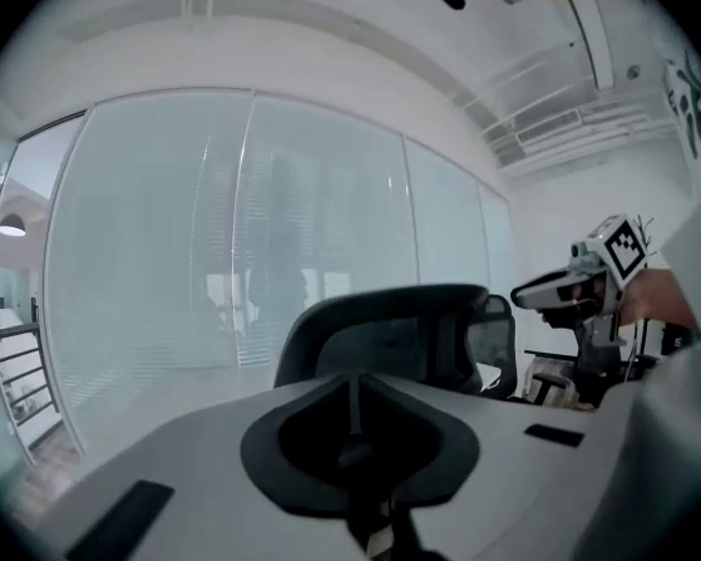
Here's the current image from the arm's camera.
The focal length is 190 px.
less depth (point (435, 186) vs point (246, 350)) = point (246, 350)
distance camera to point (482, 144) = 2075 mm
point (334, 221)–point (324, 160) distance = 379 mm
